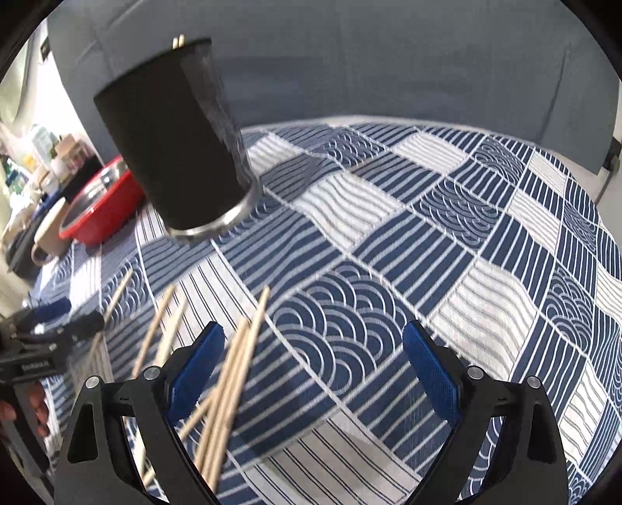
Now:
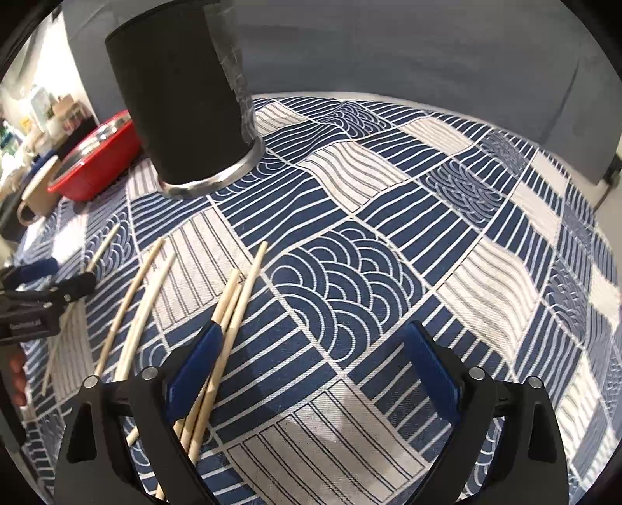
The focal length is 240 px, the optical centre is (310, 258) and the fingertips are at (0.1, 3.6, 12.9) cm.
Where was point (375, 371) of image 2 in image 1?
[371, 401]
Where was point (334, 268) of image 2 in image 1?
[331, 309]
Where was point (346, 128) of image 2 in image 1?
[339, 158]
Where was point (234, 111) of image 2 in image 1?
[226, 160]
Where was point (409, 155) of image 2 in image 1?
[403, 180]
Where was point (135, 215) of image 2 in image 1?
[146, 260]
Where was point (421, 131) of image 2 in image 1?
[415, 150]
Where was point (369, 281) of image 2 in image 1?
[363, 319]
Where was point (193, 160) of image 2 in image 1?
[194, 207]
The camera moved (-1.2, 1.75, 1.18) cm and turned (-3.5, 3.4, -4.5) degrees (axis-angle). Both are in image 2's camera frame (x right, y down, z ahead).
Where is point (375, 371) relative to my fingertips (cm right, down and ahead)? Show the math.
In image 1: (371, 401)
Lens distortion: significant, but it mostly cancels in the depth
Corrected for the turn = (371, 401) rotated by (3.5, -3.4, 4.5) degrees = (344, 384)
Shift in x = 344 - 375 = -31 px
Pixels from centre = 344 - 310 = 34 px
Depth = (focal length * move right - pixels from centre * move ahead) / shift = (240 * (-1.2) - 34 * 1.18) / (-31) = (-288 - 40.12) / (-31) = -328.12 / (-31) = 10.6 cm
Right of the camera ≈ 3.2 cm
Down from the camera ≈ 5.6 cm
From the fingertips = (right, down, depth) - fingertips = (3.2, 5.6, 10.6) - (0.1, 3.6, 12.9) = (3.1, 2.0, -2.3) cm
Between the fingers? maybe
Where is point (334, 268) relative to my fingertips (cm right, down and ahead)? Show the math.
In image 1: (331, 309)
Lens distortion: small
Corrected for the turn = (331, 309) rotated by (3.5, -3.4, 4.5) degrees = (313, 295)
Shift in y = 295 - 268 = 27 px
Pixels from centre = 295 - 258 = 37 px
Depth = (focal length * move down - pixels from centre * move ahead) / shift = (240 * 1.75 - 37 * 1.18) / 27 = (420 - 43.66) / 27 = 376.34 / 27 = 13.9 cm
Right of the camera = (x - centre x) * depth / focal length = (334 - 310) * 13.9 / 240 = 1.4 cm
Down from the camera = (y - centre y) * depth / focal length = (268 - 258) * 13.9 / 240 = 0.6 cm
From the fingertips = (right, down, depth) - fingertips = (1.4, 0.6, 13.9) - (0.1, 3.6, 12.9) = (1.3, -3.0, 1.0) cm
Between the fingers? no
